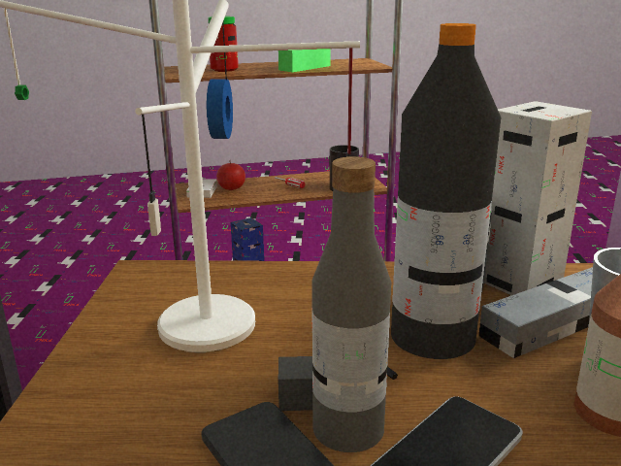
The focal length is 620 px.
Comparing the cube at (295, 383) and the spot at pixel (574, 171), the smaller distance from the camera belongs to the cube at (295, 383).
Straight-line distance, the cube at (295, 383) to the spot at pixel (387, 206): 114.3 cm.
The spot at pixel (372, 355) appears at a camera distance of 46.4 cm.
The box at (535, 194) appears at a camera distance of 67.1 cm.
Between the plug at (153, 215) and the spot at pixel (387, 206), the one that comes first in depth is the plug at (153, 215).
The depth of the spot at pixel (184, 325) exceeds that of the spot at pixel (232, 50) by 9.4 cm.
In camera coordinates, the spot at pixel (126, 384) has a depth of 57.8 cm.
